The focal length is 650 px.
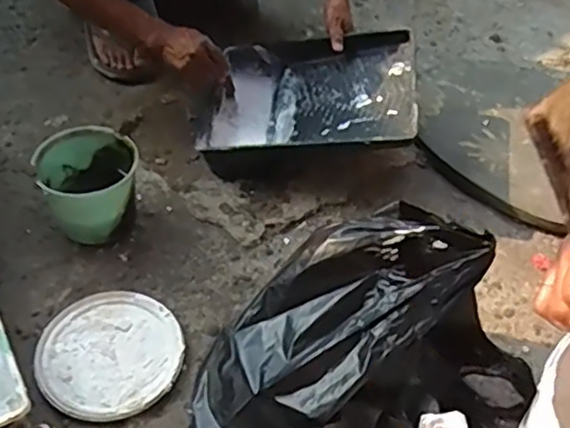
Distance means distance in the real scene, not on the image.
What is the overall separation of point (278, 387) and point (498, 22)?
1.153 metres

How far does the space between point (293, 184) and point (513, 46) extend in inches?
27.84

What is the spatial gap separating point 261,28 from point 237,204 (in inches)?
20.81

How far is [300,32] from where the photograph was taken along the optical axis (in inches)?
55.73

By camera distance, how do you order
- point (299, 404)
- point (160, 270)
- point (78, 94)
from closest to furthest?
point (299, 404)
point (160, 270)
point (78, 94)

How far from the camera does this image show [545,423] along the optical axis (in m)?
0.538

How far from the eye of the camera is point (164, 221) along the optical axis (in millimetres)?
1007

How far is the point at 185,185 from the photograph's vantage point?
1.079 m

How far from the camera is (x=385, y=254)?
727mm

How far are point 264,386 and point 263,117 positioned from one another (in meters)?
0.552

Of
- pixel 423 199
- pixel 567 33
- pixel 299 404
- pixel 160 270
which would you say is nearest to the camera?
pixel 299 404

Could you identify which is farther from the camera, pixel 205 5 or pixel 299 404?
pixel 205 5

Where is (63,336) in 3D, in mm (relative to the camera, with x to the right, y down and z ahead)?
(-291, 161, 857)

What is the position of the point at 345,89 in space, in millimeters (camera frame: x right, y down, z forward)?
(105, -214, 1106)

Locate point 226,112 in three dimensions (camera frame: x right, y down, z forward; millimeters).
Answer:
(-102, -178, 1133)

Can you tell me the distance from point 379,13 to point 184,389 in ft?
3.367

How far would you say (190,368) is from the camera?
32.94 inches

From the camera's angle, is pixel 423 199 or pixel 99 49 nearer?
pixel 423 199

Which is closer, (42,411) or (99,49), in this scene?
(42,411)

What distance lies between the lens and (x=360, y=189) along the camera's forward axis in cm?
106.7

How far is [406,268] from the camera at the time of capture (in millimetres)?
708

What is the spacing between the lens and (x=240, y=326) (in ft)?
2.535

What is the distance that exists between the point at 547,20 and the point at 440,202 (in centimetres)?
74.0
